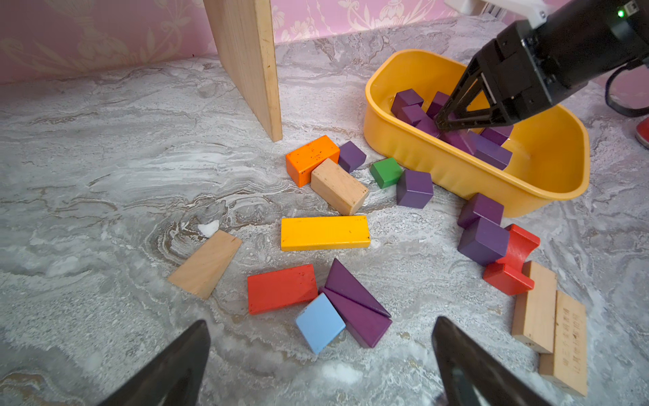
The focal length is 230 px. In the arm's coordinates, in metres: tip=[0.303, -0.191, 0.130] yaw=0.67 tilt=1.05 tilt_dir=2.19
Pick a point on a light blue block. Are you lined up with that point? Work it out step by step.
Light blue block: at (321, 324)
Going straight down, the gripper lands at: (311, 340)
Gap right in the image ≈ 0.008 m
Gap up in the image ≈ 0.010 m
Image right, in the arm's axes = (cos(yaw), sin(yaw)) = (cos(0.67), sin(0.67)) = (0.784, 0.621)
Image up, in the arm's axes = (-sin(yaw), cos(yaw)) = (-0.621, 0.784)
Move = gap right × image right + gap up × image up = 0.008 × (0.784, 0.621) + 0.010 × (-0.621, 0.784) = (0.000, 0.013) m
Target = tip + move = (0.303, -0.191) + (0.000, 0.013) = (0.303, -0.178) m
Distance to move = √(0.000² + 0.013²) = 0.013 m
Lined up (within 0.02 m)? 0.013 < 0.02, so yes
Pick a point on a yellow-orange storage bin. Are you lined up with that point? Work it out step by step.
Yellow-orange storage bin: at (546, 174)
Going straight down, the gripper lands at: (311, 340)
Gap right in the image ≈ 0.285 m
Gap up in the image ≈ 0.166 m
Image right, in the arm's axes = (cos(yaw), sin(yaw)) = (cos(0.67), sin(0.67)) = (0.784, 0.621)
Image up, in the arm's axes = (-sin(yaw), cos(yaw)) = (-0.621, 0.784)
Move = gap right × image right + gap up × image up = 0.285 × (0.784, 0.621) + 0.166 × (-0.621, 0.784) = (0.120, 0.307) m
Target = tip + move = (0.303, -0.191) + (0.120, 0.307) = (0.423, 0.116) m
Distance to move = √(0.120² + 0.307²) = 0.330 m
Lined up (within 0.02 m)? 0.330 ≥ 0.02, so no
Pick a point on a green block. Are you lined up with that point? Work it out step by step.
Green block: at (386, 171)
Going straight down, the gripper lands at: (311, 340)
Gap right in the image ≈ 0.088 m
Gap up in the image ≈ 0.168 m
Image right, in the arm's axes = (cos(yaw), sin(yaw)) = (cos(0.67), sin(0.67)) = (0.784, 0.621)
Image up, in the arm's axes = (-sin(yaw), cos(yaw)) = (-0.621, 0.784)
Move = gap right × image right + gap up × image up = 0.088 × (0.784, 0.621) + 0.168 × (-0.621, 0.784) = (-0.035, 0.186) m
Target = tip + move = (0.303, -0.191) + (-0.035, 0.186) = (0.268, -0.005) m
Distance to move = √((-0.035)² + 0.186²) = 0.189 m
Lined up (within 0.02 m)? 0.189 ≥ 0.02, so no
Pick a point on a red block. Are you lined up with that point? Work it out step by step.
Red block: at (508, 279)
Going straight down, the gripper lands at: (311, 340)
Gap right in the image ≈ 0.184 m
Gap up in the image ≈ 0.047 m
Image right, in the arm's axes = (cos(yaw), sin(yaw)) = (cos(0.67), sin(0.67)) = (0.784, 0.621)
Image up, in the arm's axes = (-sin(yaw), cos(yaw)) = (-0.621, 0.784)
Move = gap right × image right + gap up × image up = 0.184 × (0.784, 0.621) + 0.047 × (-0.621, 0.784) = (0.115, 0.151) m
Target = tip + move = (0.303, -0.191) + (0.115, 0.151) = (0.418, -0.040) m
Distance to move = √(0.115² + 0.151²) = 0.190 m
Lined up (within 0.02 m)? 0.190 ≥ 0.02, so no
